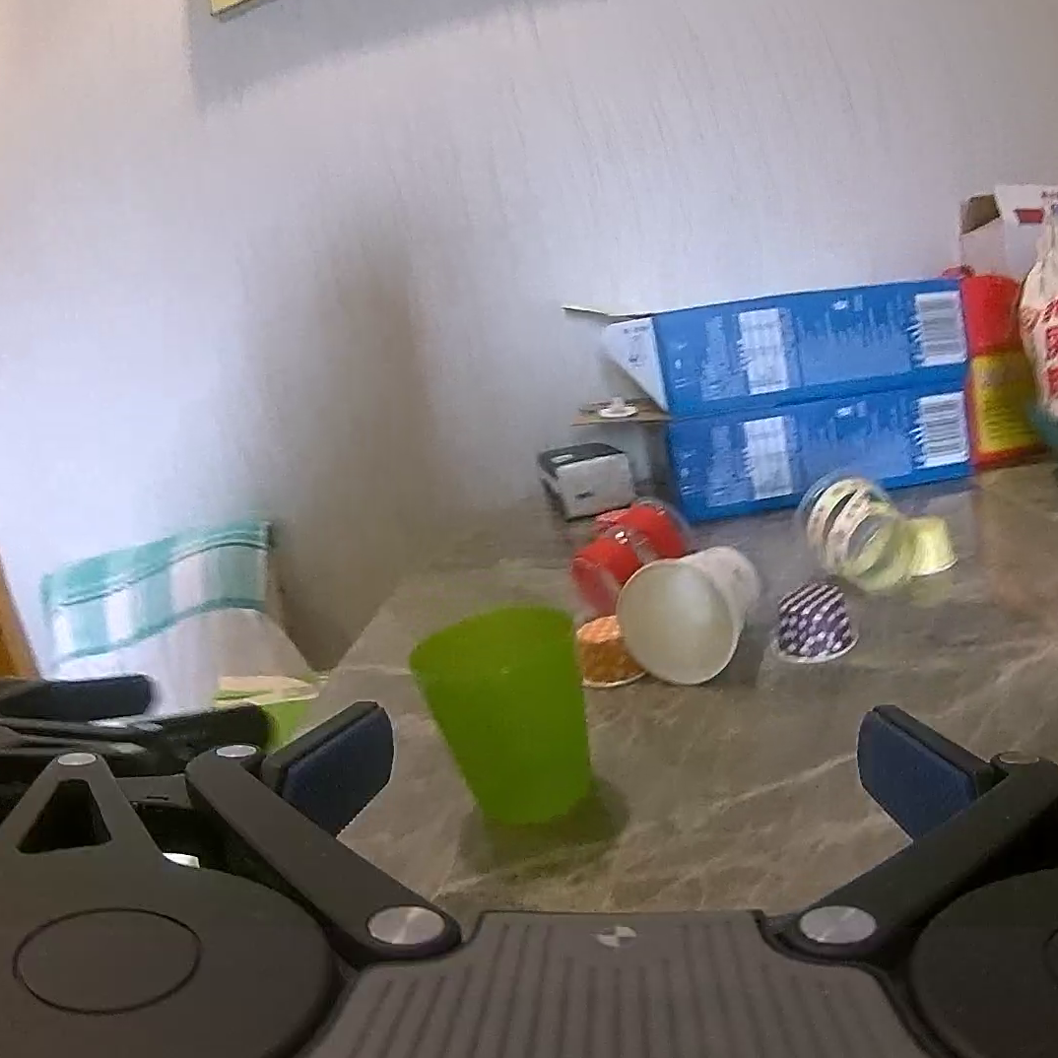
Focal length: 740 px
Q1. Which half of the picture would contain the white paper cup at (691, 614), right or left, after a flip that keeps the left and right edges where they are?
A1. Right

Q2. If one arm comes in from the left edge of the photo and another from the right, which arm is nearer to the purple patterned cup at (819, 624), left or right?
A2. Right

